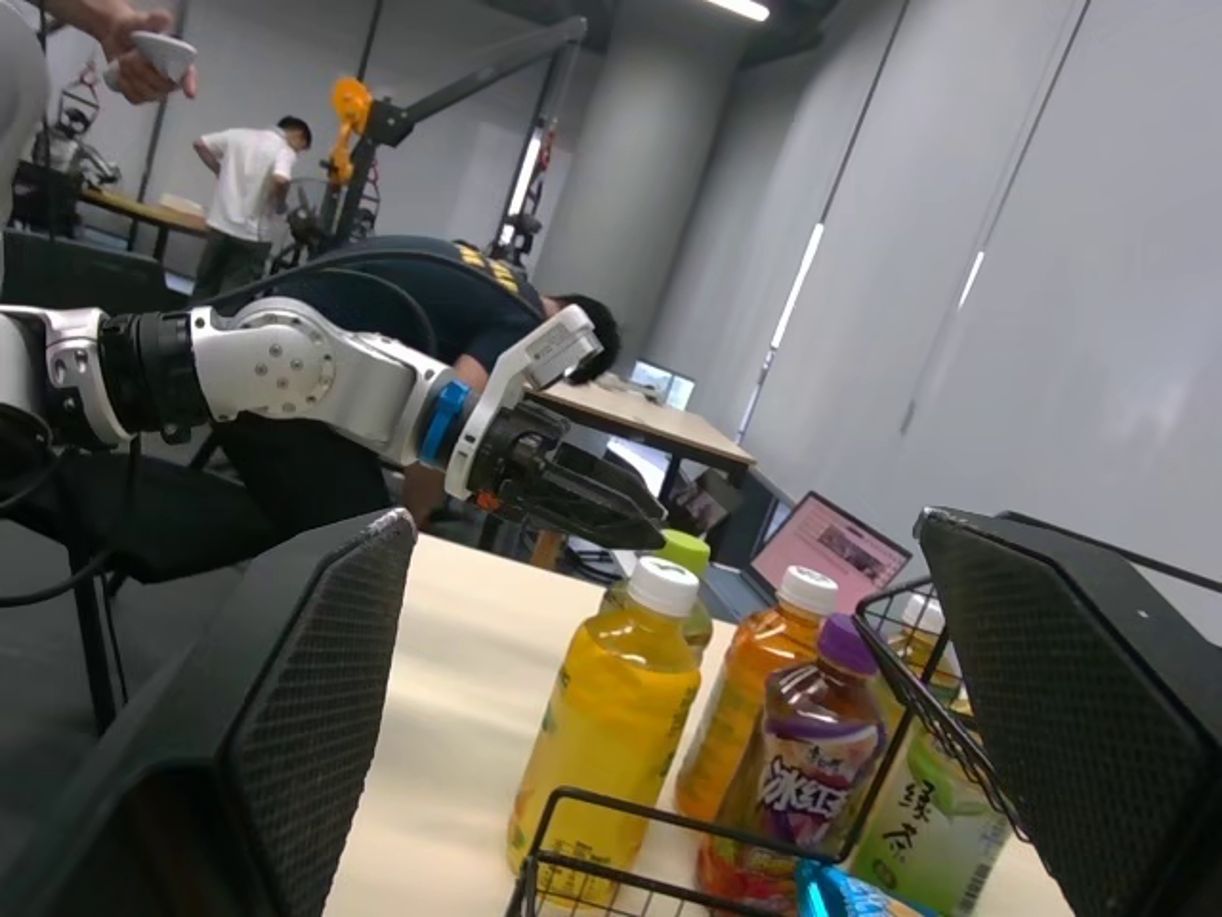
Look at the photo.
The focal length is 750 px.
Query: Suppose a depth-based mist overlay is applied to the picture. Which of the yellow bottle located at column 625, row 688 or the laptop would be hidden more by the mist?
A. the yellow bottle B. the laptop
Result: B.
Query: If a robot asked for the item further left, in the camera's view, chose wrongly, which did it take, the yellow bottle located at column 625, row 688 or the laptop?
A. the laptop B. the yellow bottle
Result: A.
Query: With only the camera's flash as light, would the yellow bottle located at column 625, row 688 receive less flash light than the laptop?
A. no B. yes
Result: A.
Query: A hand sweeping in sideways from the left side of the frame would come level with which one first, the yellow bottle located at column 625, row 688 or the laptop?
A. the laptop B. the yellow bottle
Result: B.
